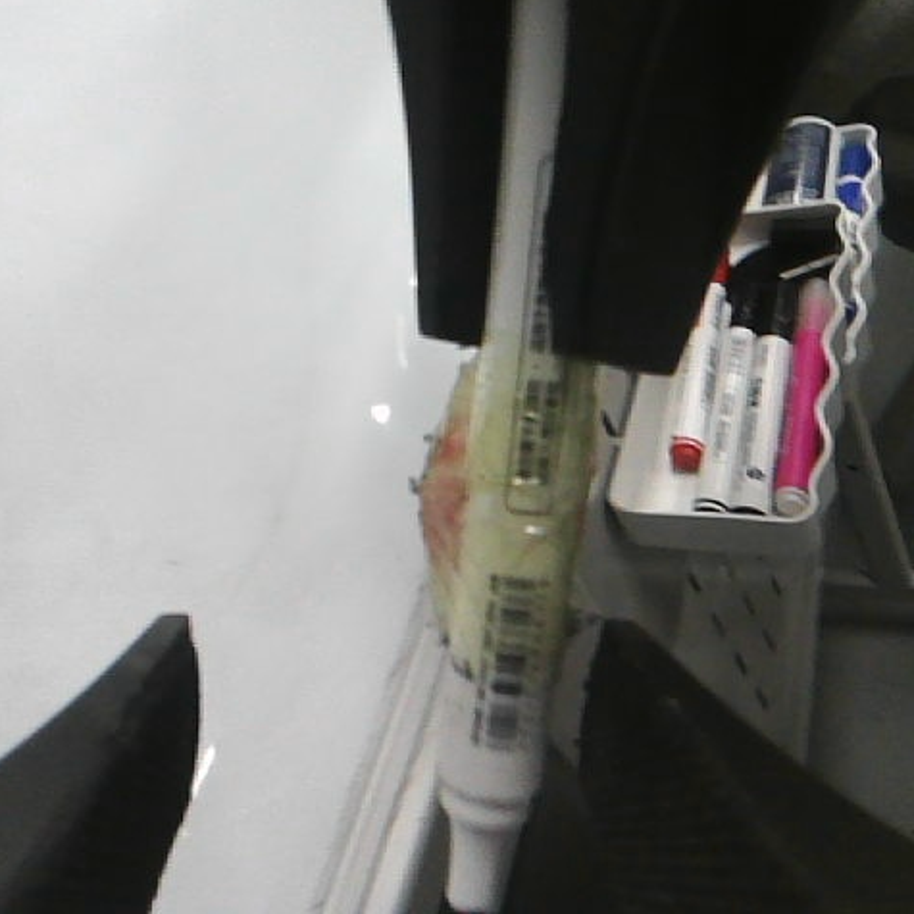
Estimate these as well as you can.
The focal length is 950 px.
Input: Robot self-check: advance 0.4 m in gripper direction; still short of the marker at pixel <801, 433>? Reply YES or NO.
Output: NO
Input: Relative to the hand, does the marker at pixel <801, 433> fall on the left or right? Use a full sentence.
Output: To bring the tool in line with the marker at pixel <801, 433>, nudge it right.
